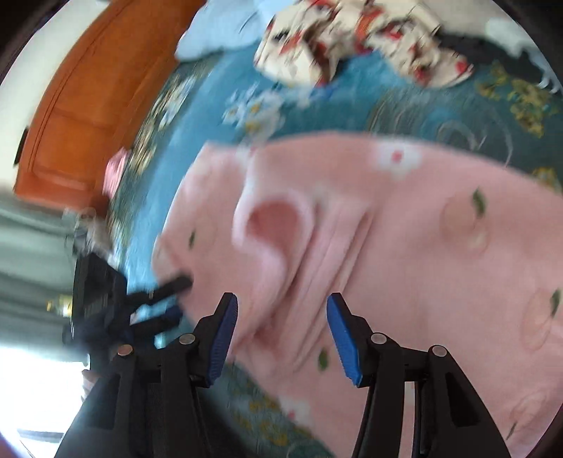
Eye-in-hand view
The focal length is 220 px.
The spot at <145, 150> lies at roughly 63cm from the camera.
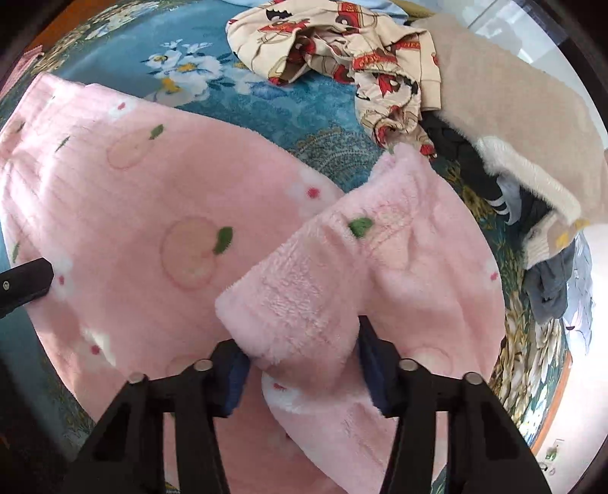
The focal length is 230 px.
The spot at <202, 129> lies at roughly 14cm from the camera.
